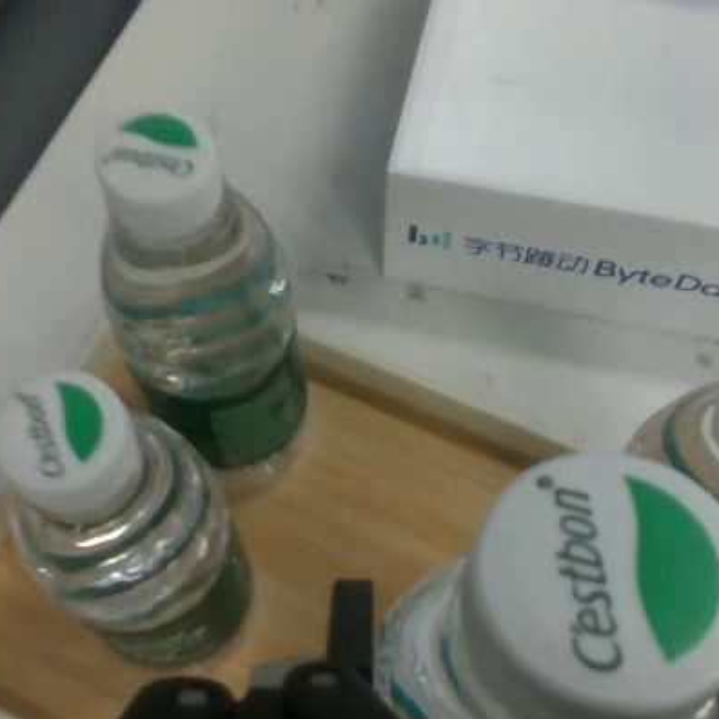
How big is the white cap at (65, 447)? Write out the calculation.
Actual size ≈ 3.6 cm
Opposite edges: (43, 378), (90, 521)
Size in the image = √((90 - 43)² + (521 - 378)²) = 151 px
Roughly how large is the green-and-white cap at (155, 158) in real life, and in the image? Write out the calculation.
Actual size ≈ 3.4 cm
Opposite edges: (145, 115), (176, 240)
Size in the image = √((176 - 145)² + (240 - 115)²) = 129 px
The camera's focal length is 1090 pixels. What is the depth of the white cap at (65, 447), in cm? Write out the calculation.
Distance from the camera = focal length × actual size / size in the image = 1090 × 3.6 / 151 = 26.0 cm
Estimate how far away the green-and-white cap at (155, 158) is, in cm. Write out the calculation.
Distance from the camera = focal length × actual size / size in the image = 1090 × 3.4 / 129 = 28.7 cm
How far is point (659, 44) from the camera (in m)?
0.529
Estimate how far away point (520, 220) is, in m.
0.423
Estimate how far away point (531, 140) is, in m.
0.510
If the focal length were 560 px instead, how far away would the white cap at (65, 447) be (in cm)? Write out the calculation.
Distance from the camera = focal length × actual size / size in the image = 560 × 3.6 / 151 = 13.4 cm
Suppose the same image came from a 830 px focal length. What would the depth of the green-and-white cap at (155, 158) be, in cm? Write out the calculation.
Distance from the camera = focal length × actual size / size in the image = 830 × 3.4 / 129 = 21.9 cm
